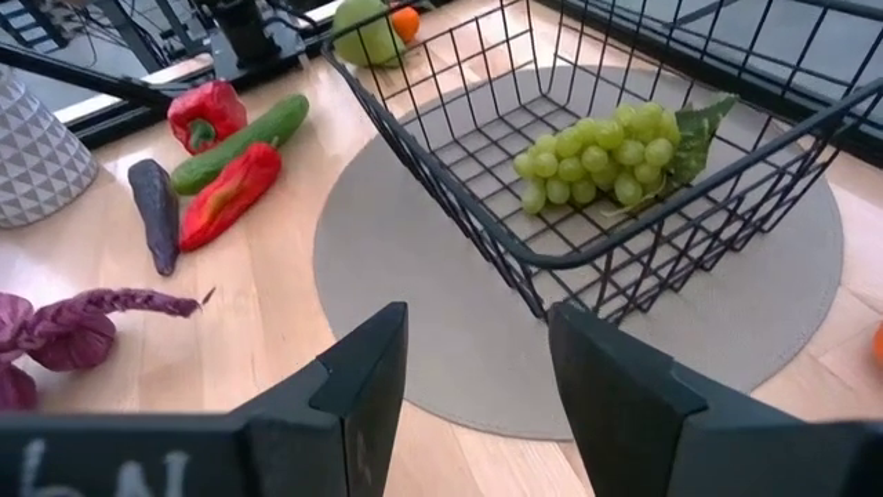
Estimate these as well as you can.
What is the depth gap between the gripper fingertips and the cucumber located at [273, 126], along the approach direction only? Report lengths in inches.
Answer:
14.8 in
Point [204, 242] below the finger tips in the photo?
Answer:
no
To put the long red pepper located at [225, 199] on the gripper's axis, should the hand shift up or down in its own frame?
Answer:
down
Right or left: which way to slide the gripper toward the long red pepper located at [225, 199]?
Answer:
left
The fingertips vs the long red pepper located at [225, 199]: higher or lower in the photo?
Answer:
lower
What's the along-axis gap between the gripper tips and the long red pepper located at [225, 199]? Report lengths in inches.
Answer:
11.5 in
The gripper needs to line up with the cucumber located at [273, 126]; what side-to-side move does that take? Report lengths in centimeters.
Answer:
left by 18.9 cm
